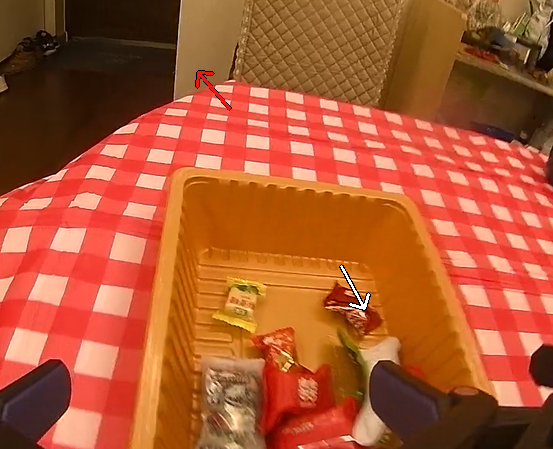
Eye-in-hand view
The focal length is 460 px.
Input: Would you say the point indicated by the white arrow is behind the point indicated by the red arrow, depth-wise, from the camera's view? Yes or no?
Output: no
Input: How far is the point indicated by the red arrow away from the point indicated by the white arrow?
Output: 1.325 meters
